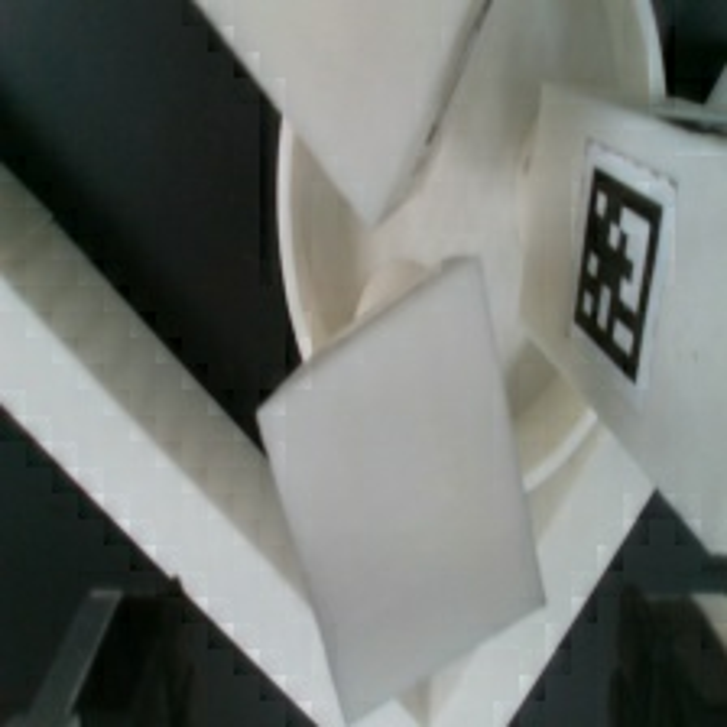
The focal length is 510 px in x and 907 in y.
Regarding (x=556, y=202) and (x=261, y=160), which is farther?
(x=261, y=160)

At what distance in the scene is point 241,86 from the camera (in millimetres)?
155

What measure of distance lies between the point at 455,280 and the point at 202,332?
0.397ft

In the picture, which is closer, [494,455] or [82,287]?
[494,455]

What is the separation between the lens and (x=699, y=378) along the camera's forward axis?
0.274 feet

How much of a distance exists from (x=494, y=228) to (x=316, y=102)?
3.90 inches

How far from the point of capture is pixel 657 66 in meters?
0.118

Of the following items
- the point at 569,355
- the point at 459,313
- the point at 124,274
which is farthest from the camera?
the point at 124,274

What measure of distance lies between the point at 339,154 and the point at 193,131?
0.343 feet

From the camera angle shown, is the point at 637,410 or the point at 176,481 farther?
the point at 176,481

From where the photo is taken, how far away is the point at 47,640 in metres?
0.199

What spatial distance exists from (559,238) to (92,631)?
0.103 meters

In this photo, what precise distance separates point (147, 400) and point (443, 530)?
0.353 feet

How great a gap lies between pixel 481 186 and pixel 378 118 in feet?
0.300

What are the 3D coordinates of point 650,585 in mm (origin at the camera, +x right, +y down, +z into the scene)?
(108, 49, 197)

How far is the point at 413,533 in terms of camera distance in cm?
7.9

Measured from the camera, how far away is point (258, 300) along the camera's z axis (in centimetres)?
16.9

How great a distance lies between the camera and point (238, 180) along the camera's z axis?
0.161 m

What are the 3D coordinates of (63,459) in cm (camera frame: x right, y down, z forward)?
(-8.8, 1.6, 14.7)

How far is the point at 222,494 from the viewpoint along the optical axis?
0.513ft

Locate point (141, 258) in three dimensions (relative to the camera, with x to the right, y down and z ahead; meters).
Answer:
(-0.073, -0.018, 0.166)

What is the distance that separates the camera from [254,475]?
0.173 meters

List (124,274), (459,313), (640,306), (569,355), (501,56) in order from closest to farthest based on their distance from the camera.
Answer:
(459,313), (640,306), (569,355), (501,56), (124,274)
